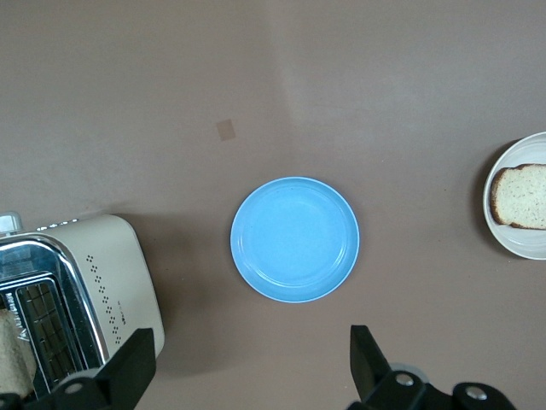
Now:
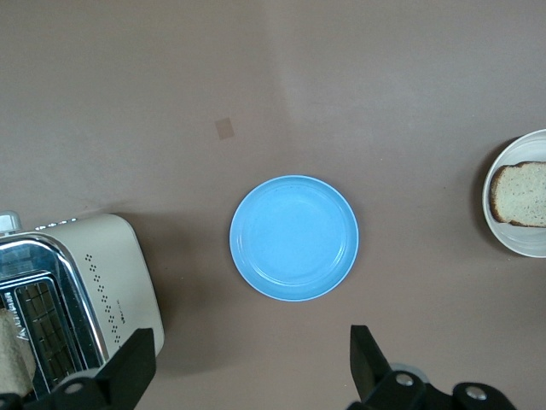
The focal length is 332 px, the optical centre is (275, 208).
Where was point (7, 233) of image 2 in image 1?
[8, 234]
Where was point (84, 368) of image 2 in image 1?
[84, 368]
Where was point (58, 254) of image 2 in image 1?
[59, 254]
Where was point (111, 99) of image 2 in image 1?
[112, 100]
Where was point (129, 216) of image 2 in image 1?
[130, 217]
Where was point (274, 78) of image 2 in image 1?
[275, 79]
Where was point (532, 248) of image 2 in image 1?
[532, 251]
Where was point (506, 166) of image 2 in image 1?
[506, 169]
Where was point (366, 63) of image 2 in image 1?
[367, 65]
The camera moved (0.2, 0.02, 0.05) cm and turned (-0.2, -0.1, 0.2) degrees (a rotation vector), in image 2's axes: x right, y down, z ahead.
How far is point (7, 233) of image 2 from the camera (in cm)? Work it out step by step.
Match in image 1: (8, 234)
Lens distortion: small
Without the rotation = (8, 234) rotated by (0.2, 0.1, -0.2) degrees = (9, 234)
Parallax in x = 9 - 7 = 2 px, too small to triangulate
Depth by eye: about 39.4 cm
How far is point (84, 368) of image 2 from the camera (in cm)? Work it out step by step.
Match in image 1: (84, 368)
Lens distortion: small
Without the rotation = (84, 368) rotated by (0.2, 0.1, -0.2) degrees = (86, 367)
Parallax in x = 86 - 84 = 2 px, too small to triangulate
Depth by eye: about 37.1 cm
